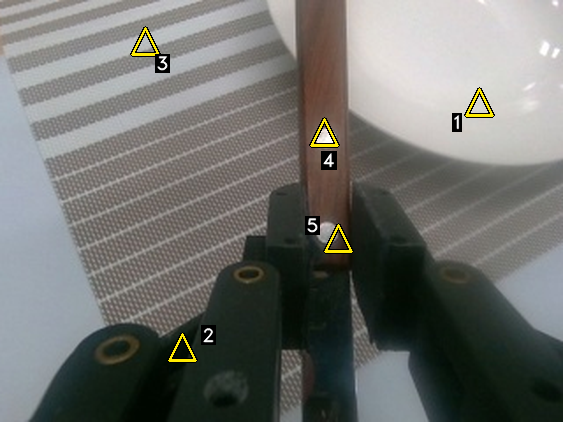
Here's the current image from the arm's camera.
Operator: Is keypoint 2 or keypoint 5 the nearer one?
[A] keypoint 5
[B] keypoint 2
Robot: [B] keypoint 2
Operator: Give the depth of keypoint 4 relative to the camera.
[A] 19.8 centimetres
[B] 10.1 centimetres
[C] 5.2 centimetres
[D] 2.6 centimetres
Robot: [B] 10.1 centimetres
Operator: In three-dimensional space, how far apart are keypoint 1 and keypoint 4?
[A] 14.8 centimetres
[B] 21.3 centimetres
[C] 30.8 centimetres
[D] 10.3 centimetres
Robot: [A] 14.8 centimetres
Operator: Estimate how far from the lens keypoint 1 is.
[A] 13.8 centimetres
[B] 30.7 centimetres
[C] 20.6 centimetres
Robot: [C] 20.6 centimetres
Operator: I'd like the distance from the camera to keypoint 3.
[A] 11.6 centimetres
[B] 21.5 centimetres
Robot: [B] 21.5 centimetres
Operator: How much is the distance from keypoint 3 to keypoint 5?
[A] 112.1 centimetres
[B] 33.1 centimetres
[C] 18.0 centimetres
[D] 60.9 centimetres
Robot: [C] 18.0 centimetres
